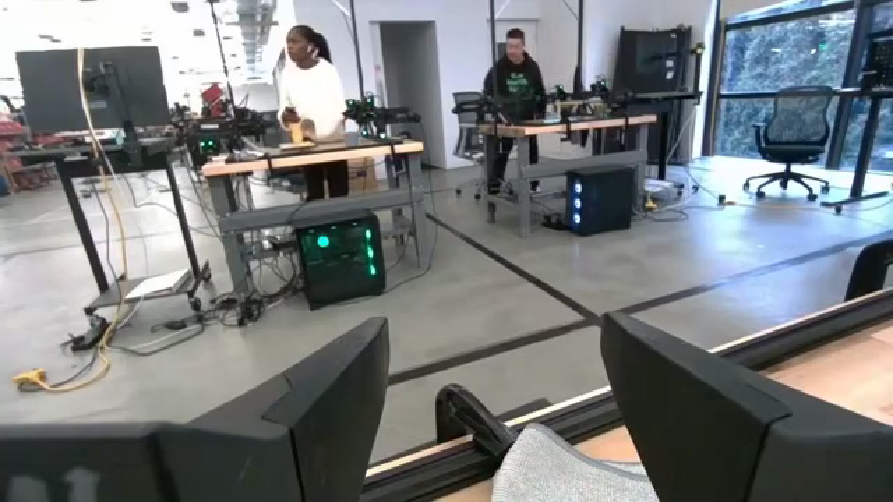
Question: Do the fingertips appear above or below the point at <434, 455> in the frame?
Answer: Above

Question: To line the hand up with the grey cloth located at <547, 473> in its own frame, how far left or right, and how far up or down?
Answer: Right: 5.0 centimetres / down: 17.0 centimetres

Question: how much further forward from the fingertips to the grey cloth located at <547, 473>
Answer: 12.3 centimetres

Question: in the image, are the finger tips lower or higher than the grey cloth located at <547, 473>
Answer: Higher

